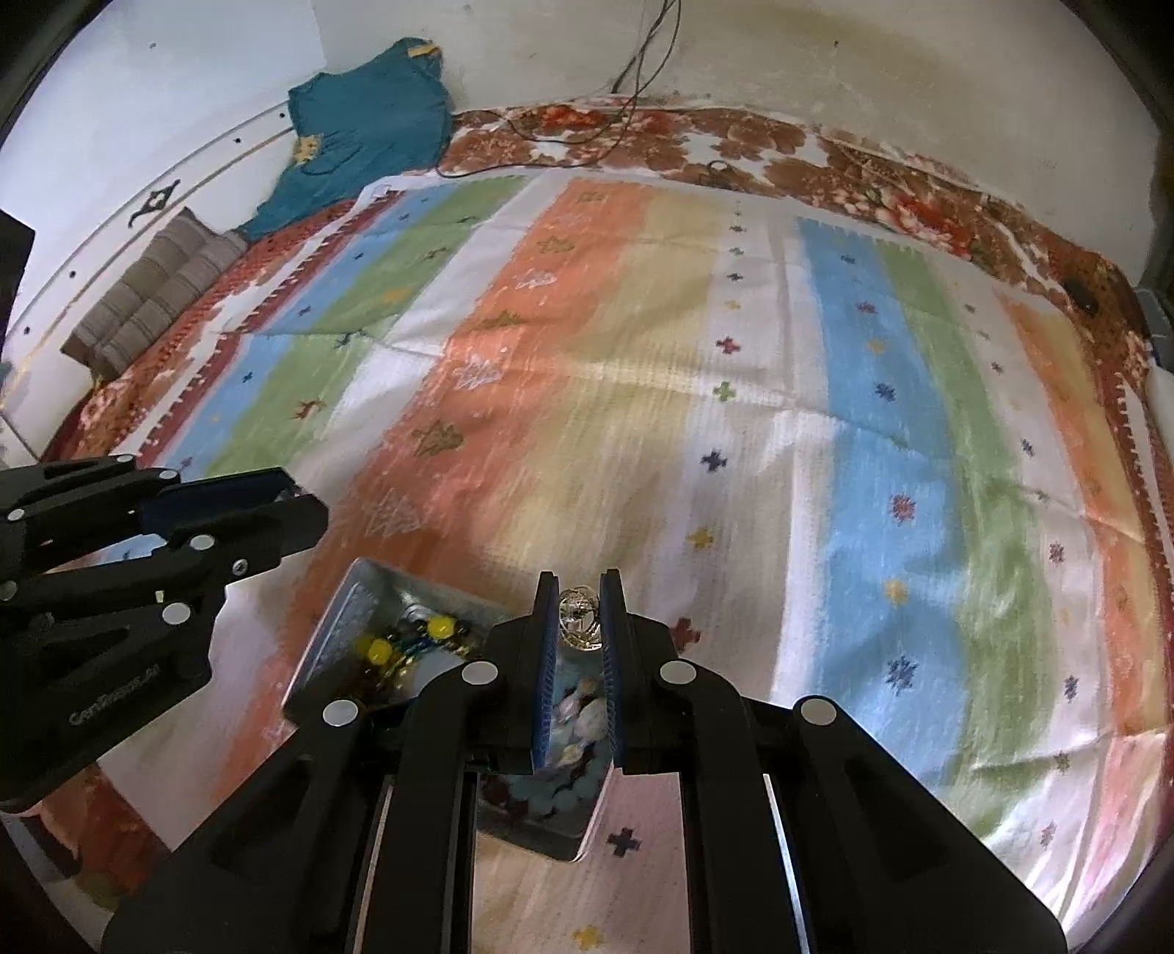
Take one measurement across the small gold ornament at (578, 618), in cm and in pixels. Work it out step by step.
Physical size ≈ 1.8 cm
Endpoints: (576, 587), (581, 650)
Size in the image = sqrt((581 - 576)^2 + (650 - 587)^2) = 63 px
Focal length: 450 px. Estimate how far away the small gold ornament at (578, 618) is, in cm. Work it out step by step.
Depth = focal length * physical size / size in the image = 450 * 1.8 / 63 = 12.9 cm
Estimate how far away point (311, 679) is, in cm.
16.4
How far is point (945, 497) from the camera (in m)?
0.254
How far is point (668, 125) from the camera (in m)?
0.641
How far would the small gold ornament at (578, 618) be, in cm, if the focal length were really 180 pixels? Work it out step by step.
Depth = focal length * physical size / size in the image = 180 * 1.8 / 63 = 5.1 cm
